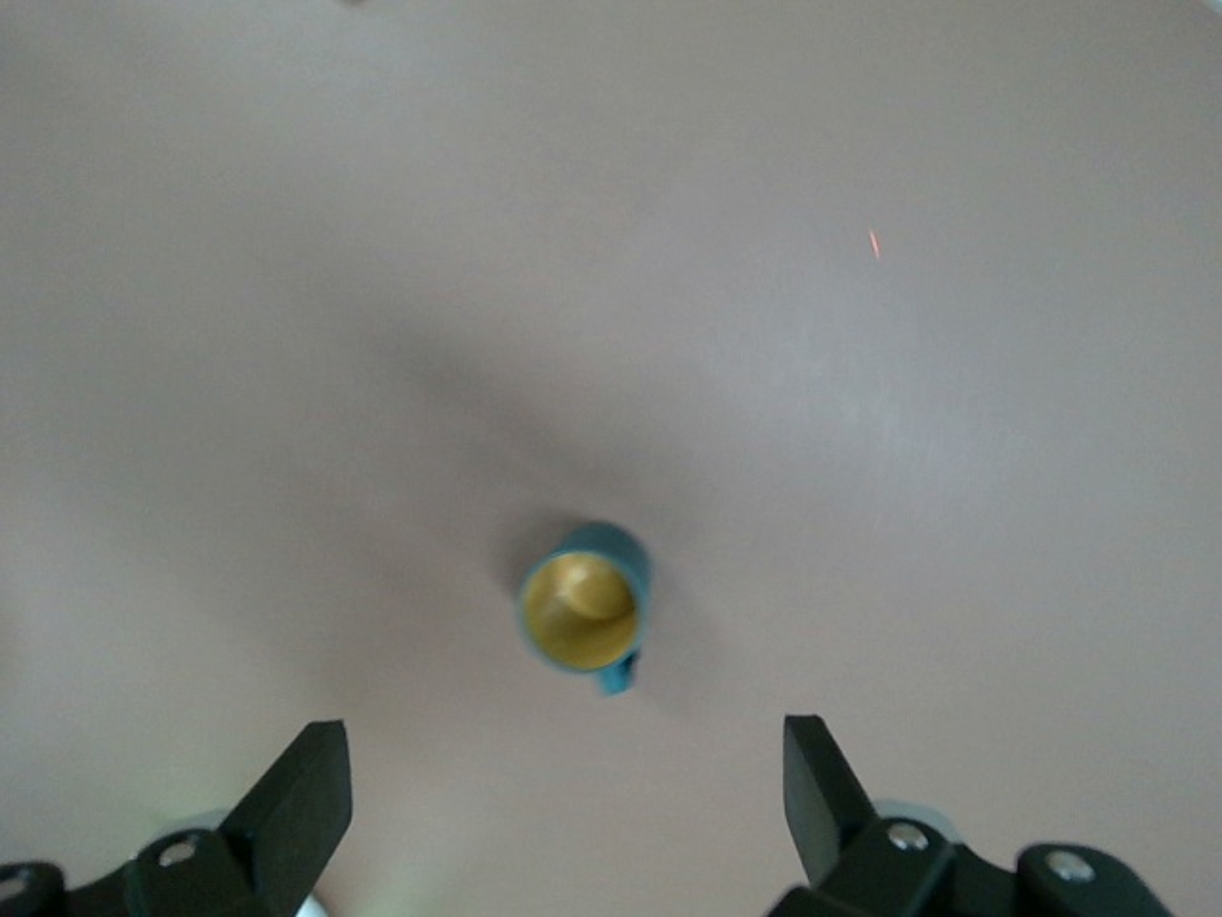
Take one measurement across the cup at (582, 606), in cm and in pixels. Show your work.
Actual size: about 10.6 cm
Opposite edges: (567, 670), (603, 524)
Apparent size = sqrt((603 - 567)^2 + (670 - 524)^2) = 150 px
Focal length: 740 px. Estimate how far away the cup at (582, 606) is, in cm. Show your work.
Depth = focal length * actual size / apparent size = 740 * 10.6 / 150 = 52.3 cm
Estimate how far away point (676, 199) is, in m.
0.509
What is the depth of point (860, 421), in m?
0.509
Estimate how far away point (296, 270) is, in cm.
55.5
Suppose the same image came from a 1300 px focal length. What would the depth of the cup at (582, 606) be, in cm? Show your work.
Depth = focal length * actual size / apparent size = 1300 * 10.6 / 150 = 91.9 cm
